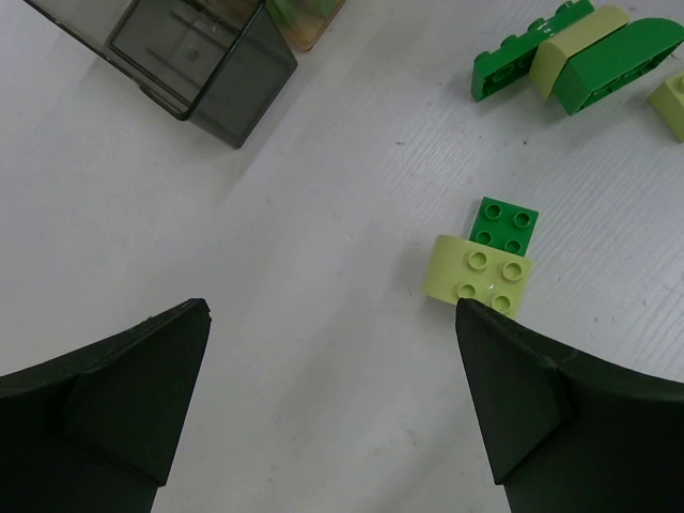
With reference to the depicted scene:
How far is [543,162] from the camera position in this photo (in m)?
0.24

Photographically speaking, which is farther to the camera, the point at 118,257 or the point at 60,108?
the point at 60,108

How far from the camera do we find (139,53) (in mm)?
310

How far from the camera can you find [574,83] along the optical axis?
20.1 centimetres

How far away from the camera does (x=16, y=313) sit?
12.67 inches

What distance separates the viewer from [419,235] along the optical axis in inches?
9.92

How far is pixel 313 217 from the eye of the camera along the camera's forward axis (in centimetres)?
26.9

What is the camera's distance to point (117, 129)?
312 millimetres

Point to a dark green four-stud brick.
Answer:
(504, 224)

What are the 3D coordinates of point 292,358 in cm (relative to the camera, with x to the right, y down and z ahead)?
(-3.3, 6.1, 26.5)

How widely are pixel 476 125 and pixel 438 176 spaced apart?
37mm

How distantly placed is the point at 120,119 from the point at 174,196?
80 millimetres

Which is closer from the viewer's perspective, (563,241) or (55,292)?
(563,241)

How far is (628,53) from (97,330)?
36.1 cm

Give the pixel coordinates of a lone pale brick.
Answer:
(672, 102)

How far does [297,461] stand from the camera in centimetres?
25.9

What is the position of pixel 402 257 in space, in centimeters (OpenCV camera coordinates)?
(3.5, -0.3, 25.4)

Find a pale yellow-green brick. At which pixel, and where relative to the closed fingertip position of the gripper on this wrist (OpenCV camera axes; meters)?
[481, 280], offset (0.069, -0.008, 0.045)

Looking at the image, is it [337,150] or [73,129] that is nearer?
[337,150]

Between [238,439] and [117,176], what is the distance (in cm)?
20.9
